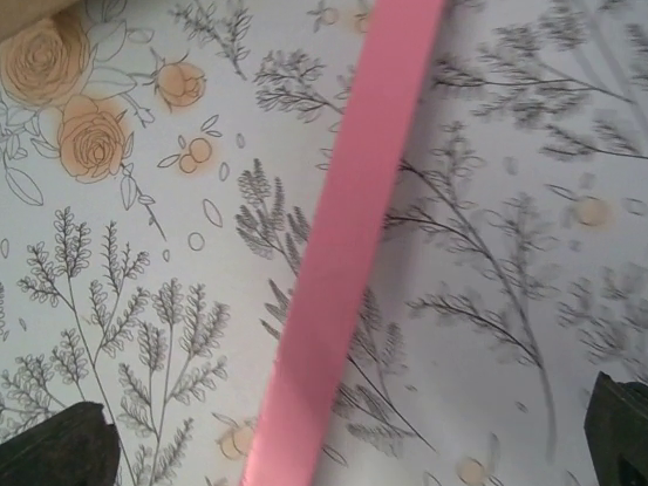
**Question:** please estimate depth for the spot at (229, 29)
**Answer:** The distance between the lens and the spot at (229, 29) is 181 mm.

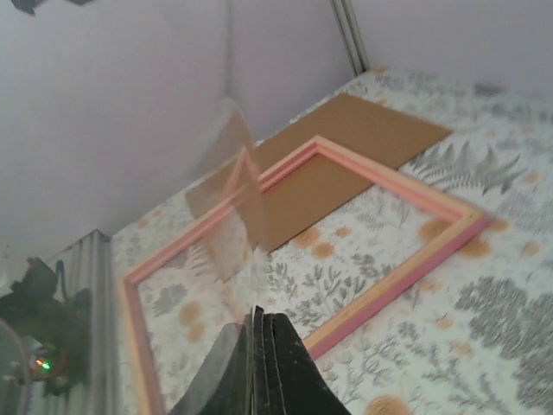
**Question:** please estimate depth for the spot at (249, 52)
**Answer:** The distance between the lens and the spot at (249, 52) is 784 mm.

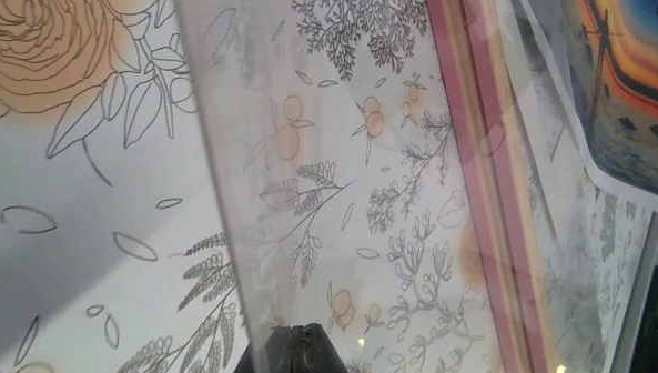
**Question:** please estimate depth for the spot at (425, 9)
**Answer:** The distance between the lens and the spot at (425, 9) is 207 mm.

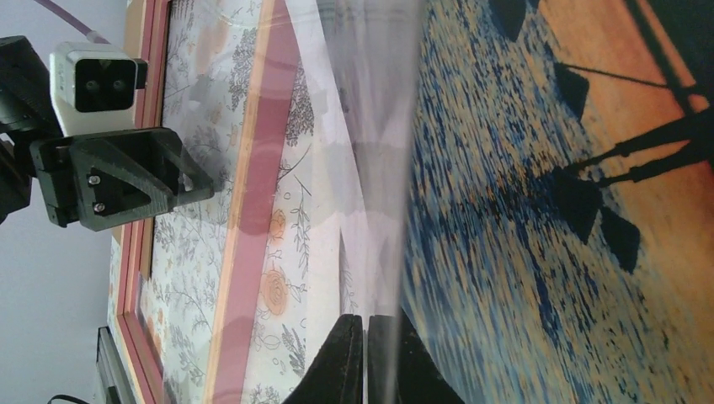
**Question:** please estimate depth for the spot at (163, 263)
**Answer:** The distance between the lens and the spot at (163, 263) is 406 mm.

